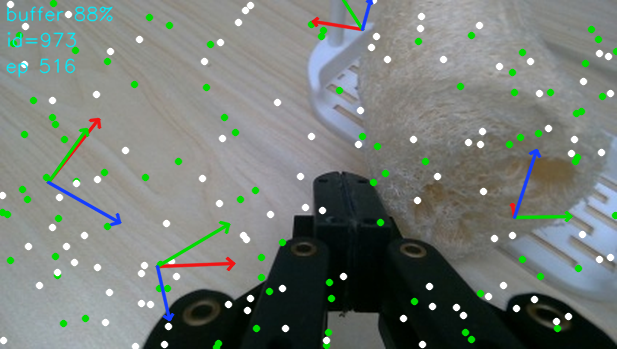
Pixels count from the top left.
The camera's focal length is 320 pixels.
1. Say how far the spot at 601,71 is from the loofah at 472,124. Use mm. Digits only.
145
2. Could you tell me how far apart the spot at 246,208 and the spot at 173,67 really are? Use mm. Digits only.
95
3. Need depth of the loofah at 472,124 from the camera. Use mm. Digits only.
81
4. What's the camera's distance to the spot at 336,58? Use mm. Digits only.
155
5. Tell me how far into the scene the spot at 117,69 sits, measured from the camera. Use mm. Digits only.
171
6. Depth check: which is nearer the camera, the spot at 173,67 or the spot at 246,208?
spot at 246,208
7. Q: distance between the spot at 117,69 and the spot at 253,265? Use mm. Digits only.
134
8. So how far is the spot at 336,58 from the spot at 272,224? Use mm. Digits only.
86
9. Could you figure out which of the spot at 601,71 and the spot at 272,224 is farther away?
spot at 601,71
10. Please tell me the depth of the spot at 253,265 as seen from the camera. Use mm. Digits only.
120
